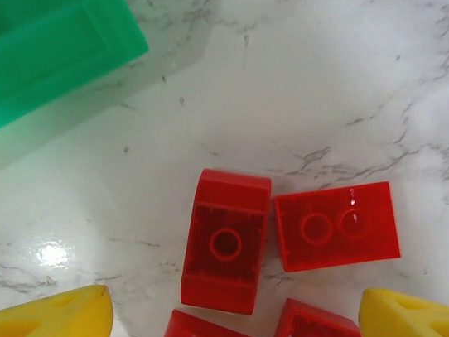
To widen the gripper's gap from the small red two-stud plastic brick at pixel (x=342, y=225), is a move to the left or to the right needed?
left

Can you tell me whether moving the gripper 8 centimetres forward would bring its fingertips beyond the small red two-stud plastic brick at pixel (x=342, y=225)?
Yes.

